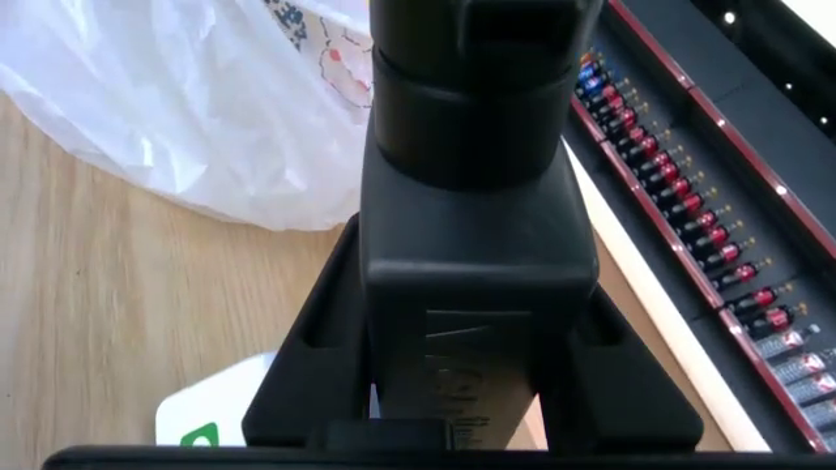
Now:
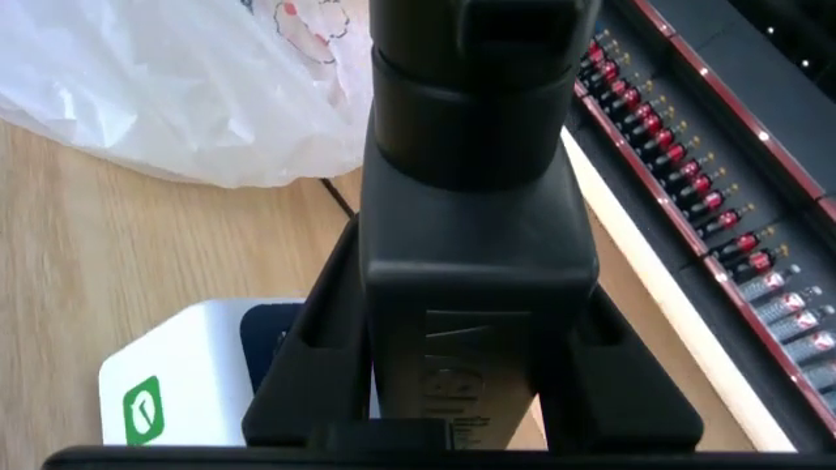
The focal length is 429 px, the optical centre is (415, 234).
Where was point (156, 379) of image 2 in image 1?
[214, 426]
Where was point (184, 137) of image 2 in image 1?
[243, 183]
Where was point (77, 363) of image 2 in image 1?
[136, 400]
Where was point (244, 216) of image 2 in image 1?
[285, 255]
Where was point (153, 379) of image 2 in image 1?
[212, 425]
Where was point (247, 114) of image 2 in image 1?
[303, 164]
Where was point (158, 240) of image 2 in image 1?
[210, 279]
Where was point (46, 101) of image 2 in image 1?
[128, 148]
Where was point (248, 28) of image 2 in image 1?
[313, 88]
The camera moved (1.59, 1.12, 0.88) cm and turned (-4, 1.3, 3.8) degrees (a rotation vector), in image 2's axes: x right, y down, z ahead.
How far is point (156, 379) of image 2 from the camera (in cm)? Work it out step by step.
Match in image 1: (214, 426)
Lens distortion: small
Corrected for the turn = (214, 426) rotated by (4, -1.3, -3.8) degrees = (220, 406)
Disparity in x = 220 - 156 = 64 px
Pixels from centre = 220 - 415 = -195 px
Depth = (focal length * move right - pixels from centre * move ahead) / disparity = (429 * 1.59 - (-195) * 0.88) / 64 = (682.11 - (-171.6)) / 64 = 853.71 / 64 = 13.3 cm
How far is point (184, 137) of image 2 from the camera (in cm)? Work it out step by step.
Match in image 1: (243, 183)
Lens distortion: small
Corrected for the turn = (243, 183) rotated by (4, -1.3, -3.8) degrees = (226, 164)
Disparity in x = 226 - 184 = 42 px
Pixels from centre = 226 - 415 = -189 px
Depth = (focal length * move right - pixels from centre * move ahead) / disparity = (429 * 1.59 - (-189) * 0.88) / 42 = (682.11 - (-166.32)) / 42 = 848.43 / 42 = 20.2 cm
